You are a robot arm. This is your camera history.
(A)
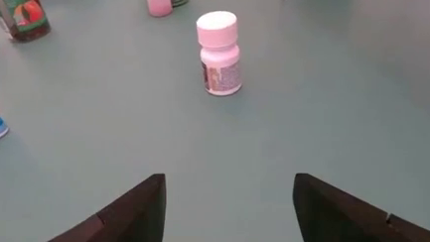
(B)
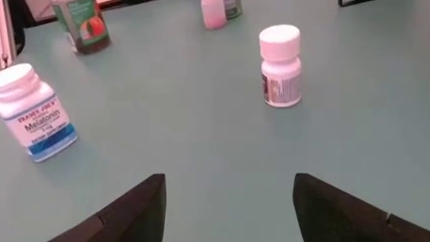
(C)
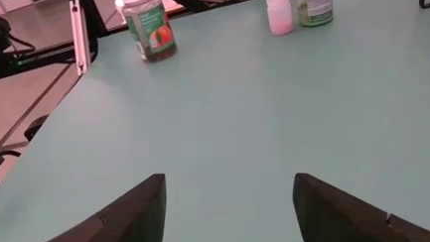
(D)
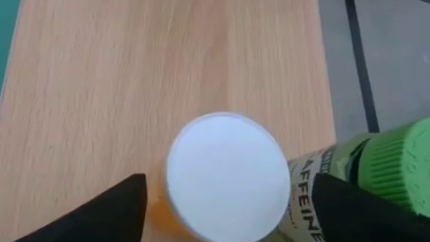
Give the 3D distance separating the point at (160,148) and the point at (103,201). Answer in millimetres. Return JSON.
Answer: {"value_mm": 90}
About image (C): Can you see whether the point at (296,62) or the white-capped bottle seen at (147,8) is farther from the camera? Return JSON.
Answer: {"value": "white-capped bottle seen at (147,8)"}
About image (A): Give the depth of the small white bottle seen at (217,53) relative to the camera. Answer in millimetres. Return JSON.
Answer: {"value_mm": 274}
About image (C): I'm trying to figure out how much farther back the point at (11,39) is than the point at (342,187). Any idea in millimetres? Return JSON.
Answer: {"value_mm": 458}
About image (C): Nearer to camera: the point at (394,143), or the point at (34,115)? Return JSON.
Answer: {"value": "point at (394,143)"}
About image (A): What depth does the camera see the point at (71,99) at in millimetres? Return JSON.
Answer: {"value_mm": 322}
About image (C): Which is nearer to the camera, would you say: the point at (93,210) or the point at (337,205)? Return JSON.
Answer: {"value": "point at (337,205)"}
